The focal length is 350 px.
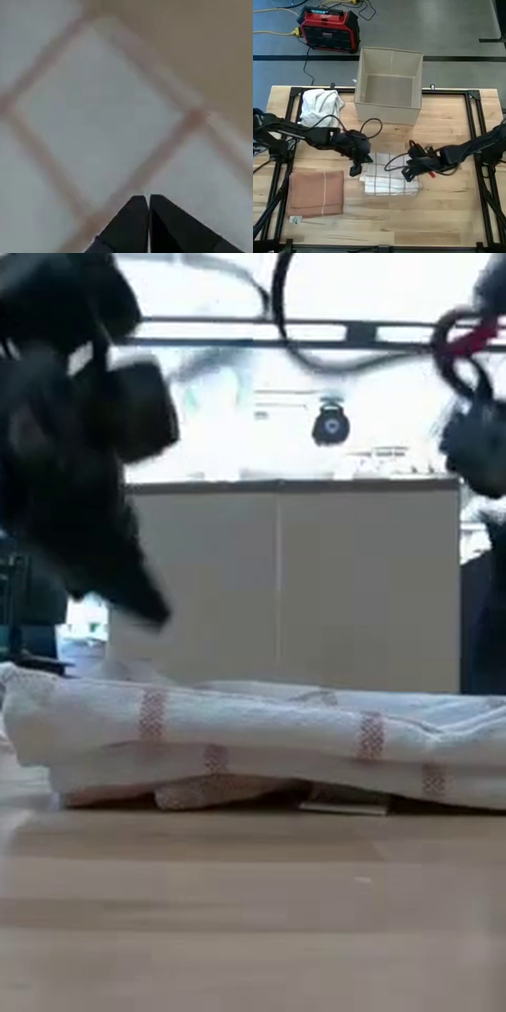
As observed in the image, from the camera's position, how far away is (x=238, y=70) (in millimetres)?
171

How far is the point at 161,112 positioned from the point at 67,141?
0.049m

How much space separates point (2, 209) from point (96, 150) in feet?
0.185

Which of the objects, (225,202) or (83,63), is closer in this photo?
(225,202)

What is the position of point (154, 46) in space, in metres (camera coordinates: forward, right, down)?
(0.183, 0.014, -0.041)

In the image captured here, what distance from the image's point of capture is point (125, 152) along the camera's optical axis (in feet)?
0.552

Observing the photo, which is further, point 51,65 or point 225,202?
point 51,65

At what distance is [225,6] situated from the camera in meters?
0.182

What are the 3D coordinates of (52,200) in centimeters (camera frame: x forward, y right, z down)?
(16.7, -3.6, 3.6)

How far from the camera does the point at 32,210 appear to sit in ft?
0.549

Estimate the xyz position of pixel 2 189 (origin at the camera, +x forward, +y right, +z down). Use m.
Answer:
(0.174, -0.063, 0.032)

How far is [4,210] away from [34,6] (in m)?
0.118

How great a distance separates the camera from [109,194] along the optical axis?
0.163 meters

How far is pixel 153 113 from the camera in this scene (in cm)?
17.2

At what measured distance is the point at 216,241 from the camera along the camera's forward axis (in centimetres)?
7.2

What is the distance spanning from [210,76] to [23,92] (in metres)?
0.098

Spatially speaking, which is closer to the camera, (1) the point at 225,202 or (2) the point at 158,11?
(1) the point at 225,202

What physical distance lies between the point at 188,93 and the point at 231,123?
0.083 feet

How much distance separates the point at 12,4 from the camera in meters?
0.208

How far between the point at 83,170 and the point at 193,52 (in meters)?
0.080

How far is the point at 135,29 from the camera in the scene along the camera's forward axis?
18.8 cm
